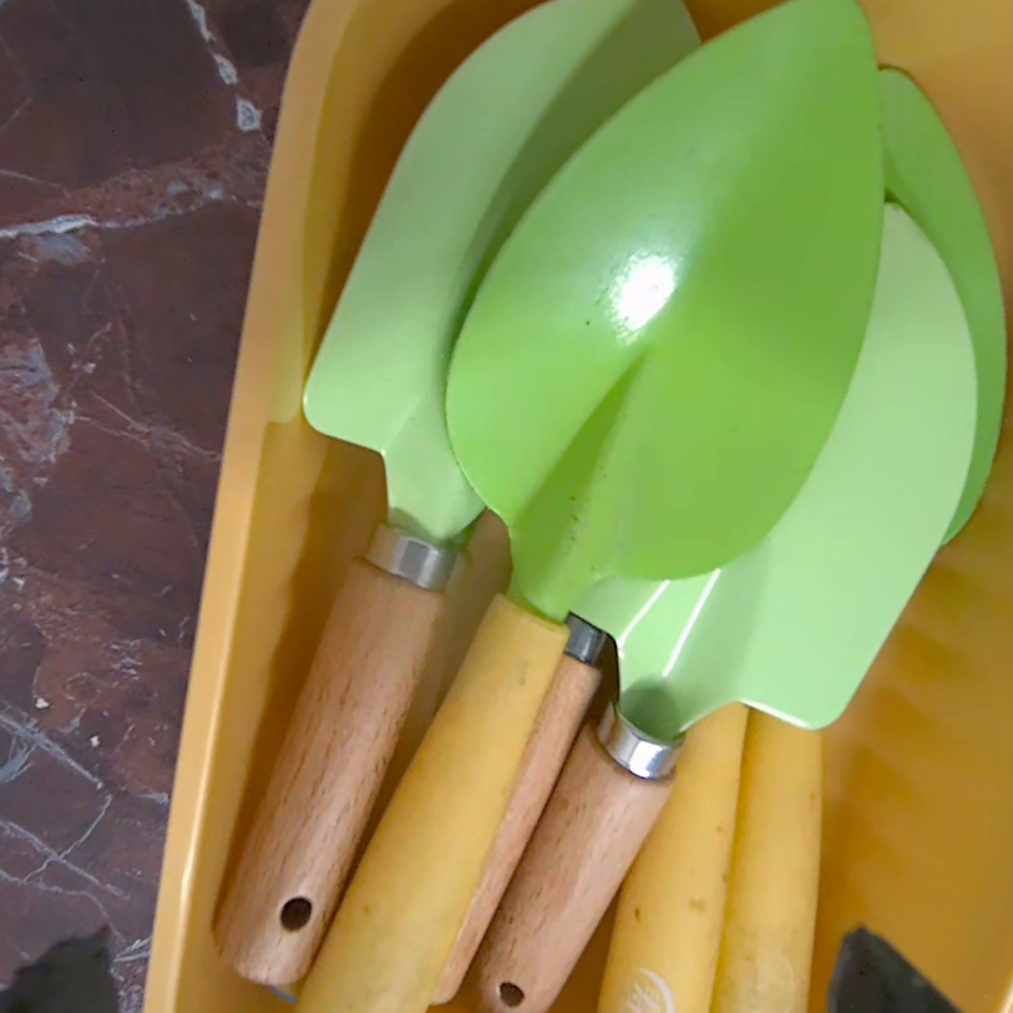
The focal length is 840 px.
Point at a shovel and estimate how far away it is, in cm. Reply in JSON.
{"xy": [575, 56], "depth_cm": 14.4}
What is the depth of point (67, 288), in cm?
19.0
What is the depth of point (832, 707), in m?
0.175
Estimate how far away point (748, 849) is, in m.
0.185
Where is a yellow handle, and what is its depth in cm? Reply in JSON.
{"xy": [665, 928], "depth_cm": 18.5}
